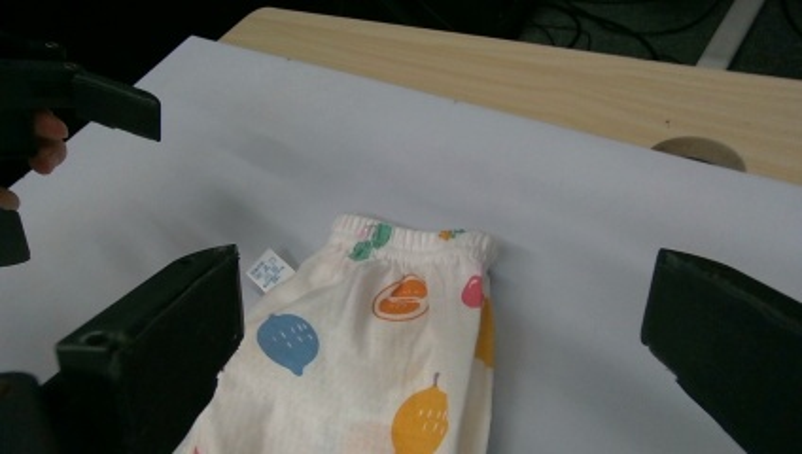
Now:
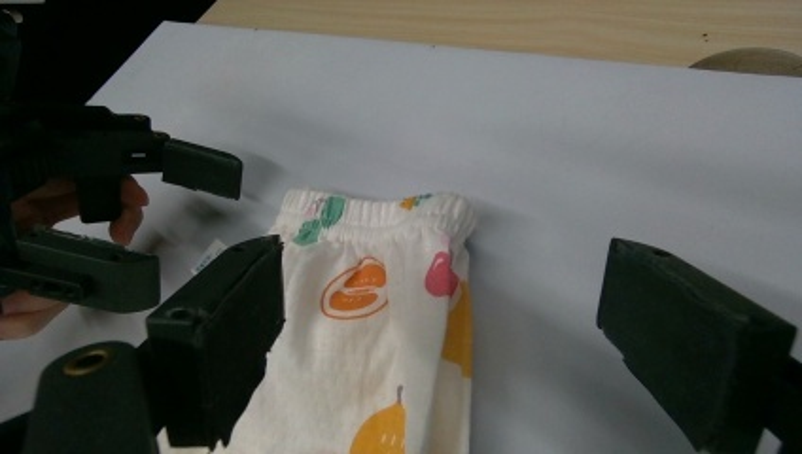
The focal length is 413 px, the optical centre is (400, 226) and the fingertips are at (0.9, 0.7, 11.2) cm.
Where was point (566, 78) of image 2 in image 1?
[565, 145]
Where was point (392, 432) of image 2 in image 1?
[428, 407]
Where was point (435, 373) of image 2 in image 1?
[470, 363]
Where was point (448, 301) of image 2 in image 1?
[480, 311]
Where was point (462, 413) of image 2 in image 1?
[485, 394]
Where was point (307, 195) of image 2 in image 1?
[359, 220]
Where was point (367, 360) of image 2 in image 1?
[411, 353]
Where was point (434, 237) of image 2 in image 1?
[469, 263]
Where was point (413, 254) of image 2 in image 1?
[452, 275]
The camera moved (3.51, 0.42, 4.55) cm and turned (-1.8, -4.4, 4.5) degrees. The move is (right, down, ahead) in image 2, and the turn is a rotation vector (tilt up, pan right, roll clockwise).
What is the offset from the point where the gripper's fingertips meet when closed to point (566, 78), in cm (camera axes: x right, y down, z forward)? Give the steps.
Same point in image 1: (565, 145)
Lens distortion: small
Corrected for the turn = (565, 145) rotated by (1.8, 4.4, -4.5) degrees = (597, 114)
Disparity in y = 114 − 78 = 36 px
Pixels from centre = 114 − 226 = -112 px
Depth = (focal length × move down − pixels from centre × move ahead) ÷ disparity = (413 × 0.42 − (-112) × 4.55) ÷ 36 = (173.46 − (-509.6)) ÷ 36 = 683.06 ÷ 36 = 19.0 cm
Right of the camera = (x − centre x) × depth ÷ focal length = (566 − 400) × 19.0 ÷ 413 = 7.6 cm
Down from the camera = (y − centre y) × depth ÷ focal length = (78 − 226) × 19.0 ÷ 413 = -6.8 cm
Offset = (right, down, depth) − fingertips = (7.6, -6.8, 19.0) − (0.9, 0.7, 11.2) = (6.7, -7.5, 7.8) cm
If I closed now, would that point be between the fingertips? no
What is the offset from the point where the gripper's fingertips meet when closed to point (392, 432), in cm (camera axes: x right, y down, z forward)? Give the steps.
Same point in image 1: (428, 407)
Lens distortion: small
Corrected for the turn = (428, 407) rotated by (1.8, 4.4, -4.5) degrees = (473, 389)
Disparity in x = 473 − 392 = 81 px
Pixels from centre = 473 − 400 = 73 px
Depth = (focal length × move right − pixels from centre × move ahead) ÷ disparity = (413 × 3.51 − 73 × 4.55) ÷ 81 = (1449.63 − 332.15) ÷ 81 = 1117.48 ÷ 81 = 13.8 cm
Right of the camera = (x − centre x) × depth ÷ focal length = (392 − 400) × 13.8 ÷ 413 = -0.3 cm
Down from the camera = (y − centre y) × depth ÷ focal length = (432 − 226) × 13.8 ÷ 413 = 6.9 cm
Offset = (right, down, depth) − fingertips = (-0.3, 6.9, 13.8) − (0.9, 0.7, 11.2) = (-1.2, 6.2, 2.6) cm
If I closed now, would that point be between the fingertips? no
